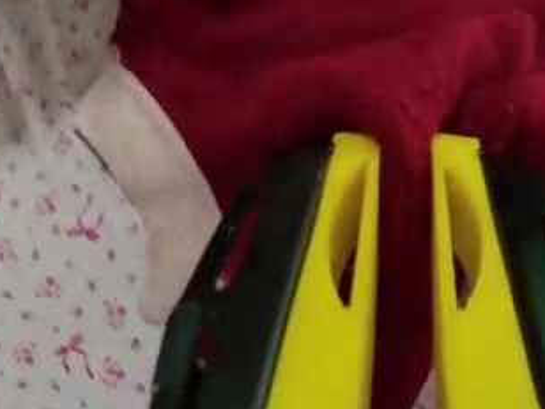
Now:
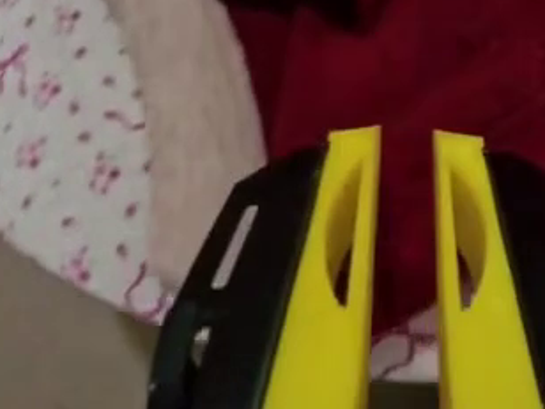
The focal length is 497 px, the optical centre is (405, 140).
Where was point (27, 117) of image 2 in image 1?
[99, 393]
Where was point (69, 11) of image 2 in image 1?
[114, 304]
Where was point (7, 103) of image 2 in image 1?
[77, 380]
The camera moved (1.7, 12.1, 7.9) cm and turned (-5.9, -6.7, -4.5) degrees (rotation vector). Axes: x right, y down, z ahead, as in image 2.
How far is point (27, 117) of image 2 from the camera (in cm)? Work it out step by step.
Match in image 1: (99, 393)
Lens distortion: too large to triangulate
Depth by eye ≈ 19.6 cm
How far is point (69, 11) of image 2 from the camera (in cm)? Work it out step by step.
Match in image 1: (114, 304)
Lens distortion: too large to triangulate
Depth by eye ≈ 20.9 cm
